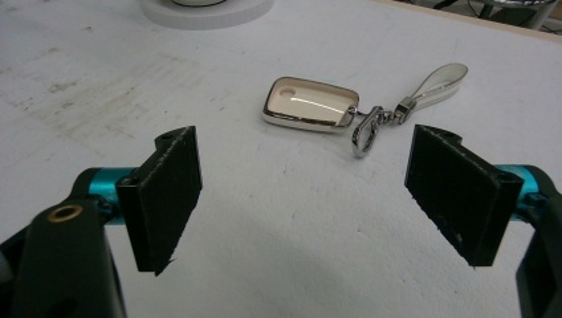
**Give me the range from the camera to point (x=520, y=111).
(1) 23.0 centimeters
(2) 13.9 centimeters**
(1) 23.0 centimeters

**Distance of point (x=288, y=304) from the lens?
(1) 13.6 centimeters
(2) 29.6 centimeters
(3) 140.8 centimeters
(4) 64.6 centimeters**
(1) 13.6 centimeters

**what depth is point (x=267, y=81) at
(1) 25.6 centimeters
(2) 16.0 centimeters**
(1) 25.6 centimeters

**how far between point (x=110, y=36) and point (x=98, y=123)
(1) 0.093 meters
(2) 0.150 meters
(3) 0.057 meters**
(2) 0.150 meters

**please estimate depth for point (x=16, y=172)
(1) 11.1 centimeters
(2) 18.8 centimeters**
(2) 18.8 centimeters

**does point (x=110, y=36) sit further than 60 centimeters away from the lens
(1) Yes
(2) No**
(2) No

